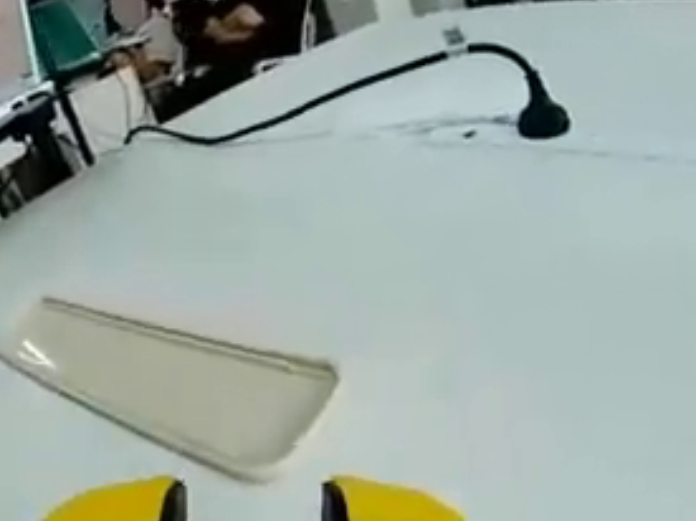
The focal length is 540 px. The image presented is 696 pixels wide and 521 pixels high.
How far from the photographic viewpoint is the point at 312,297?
0.806ft

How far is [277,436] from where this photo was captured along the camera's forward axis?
17.6 centimetres

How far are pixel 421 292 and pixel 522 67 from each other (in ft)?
0.593

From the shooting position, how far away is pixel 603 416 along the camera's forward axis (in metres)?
0.148

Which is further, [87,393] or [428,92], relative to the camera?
[428,92]

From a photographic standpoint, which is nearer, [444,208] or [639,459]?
[639,459]

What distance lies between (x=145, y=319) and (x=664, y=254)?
24.8 centimetres

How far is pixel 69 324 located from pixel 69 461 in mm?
117

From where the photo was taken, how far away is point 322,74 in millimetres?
678

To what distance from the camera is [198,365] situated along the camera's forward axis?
22.0 cm

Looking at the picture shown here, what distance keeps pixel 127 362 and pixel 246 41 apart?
213.8 cm

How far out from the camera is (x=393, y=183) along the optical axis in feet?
1.077

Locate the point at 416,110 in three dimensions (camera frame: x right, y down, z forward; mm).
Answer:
(61, -128, 443)

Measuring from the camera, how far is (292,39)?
7.137ft

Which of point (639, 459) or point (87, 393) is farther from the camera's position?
point (87, 393)

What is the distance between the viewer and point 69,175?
71.7cm

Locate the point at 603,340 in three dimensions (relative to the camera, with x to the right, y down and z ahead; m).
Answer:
(0.092, 0.028, 0.174)

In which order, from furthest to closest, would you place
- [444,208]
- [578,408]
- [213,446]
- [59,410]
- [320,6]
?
[320,6] → [444,208] → [59,410] → [213,446] → [578,408]

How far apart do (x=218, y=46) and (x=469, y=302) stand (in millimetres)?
2226

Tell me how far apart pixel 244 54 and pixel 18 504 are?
87.61 inches

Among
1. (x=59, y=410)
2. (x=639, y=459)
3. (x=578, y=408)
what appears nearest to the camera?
(x=639, y=459)

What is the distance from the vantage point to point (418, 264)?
246mm

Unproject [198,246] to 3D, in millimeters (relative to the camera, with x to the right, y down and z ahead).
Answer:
(-93, -9, 324)
